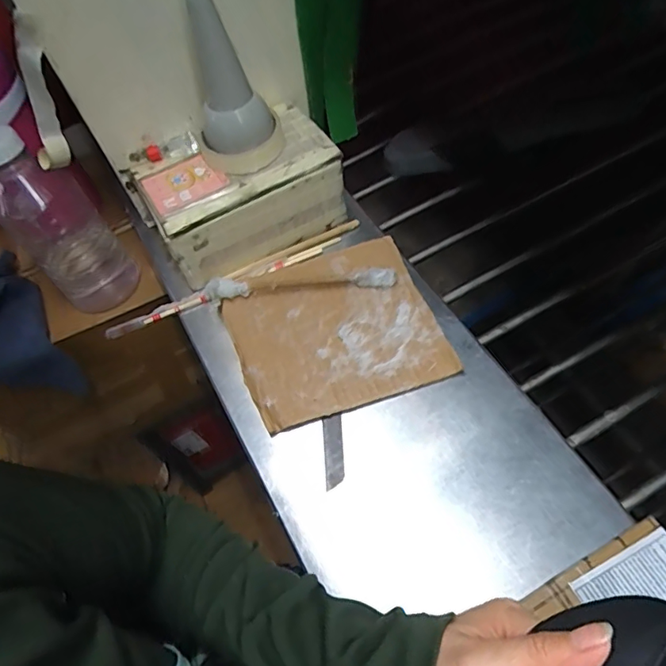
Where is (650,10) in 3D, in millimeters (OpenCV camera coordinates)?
(512, -519, 810)

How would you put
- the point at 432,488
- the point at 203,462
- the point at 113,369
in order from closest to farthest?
the point at 432,488, the point at 113,369, the point at 203,462

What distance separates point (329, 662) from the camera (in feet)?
0.803

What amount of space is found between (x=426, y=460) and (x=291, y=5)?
18.79 inches

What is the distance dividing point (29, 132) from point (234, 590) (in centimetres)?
48.7

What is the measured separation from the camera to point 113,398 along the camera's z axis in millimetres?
765

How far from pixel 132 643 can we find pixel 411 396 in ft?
0.934

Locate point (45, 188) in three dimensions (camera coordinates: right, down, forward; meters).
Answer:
(-0.294, -0.148, 0.514)

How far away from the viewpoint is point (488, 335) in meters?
0.531

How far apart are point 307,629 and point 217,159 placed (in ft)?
1.382

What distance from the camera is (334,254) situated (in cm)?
54.1

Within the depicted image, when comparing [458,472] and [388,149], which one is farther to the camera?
[388,149]

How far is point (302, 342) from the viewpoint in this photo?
48.3 centimetres

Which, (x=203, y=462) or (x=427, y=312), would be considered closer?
(x=427, y=312)

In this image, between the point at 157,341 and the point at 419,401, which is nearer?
the point at 419,401

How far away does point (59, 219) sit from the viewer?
0.586 m

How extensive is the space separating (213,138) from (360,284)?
203 millimetres

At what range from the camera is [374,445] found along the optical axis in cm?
43.3

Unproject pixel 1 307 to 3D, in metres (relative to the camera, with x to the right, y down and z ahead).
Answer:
(-0.408, -0.032, 0.619)

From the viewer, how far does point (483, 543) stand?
0.386 m

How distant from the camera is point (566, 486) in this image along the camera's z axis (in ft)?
1.319

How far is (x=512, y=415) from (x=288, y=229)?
0.292 meters

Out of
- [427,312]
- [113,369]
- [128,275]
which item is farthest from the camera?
[113,369]
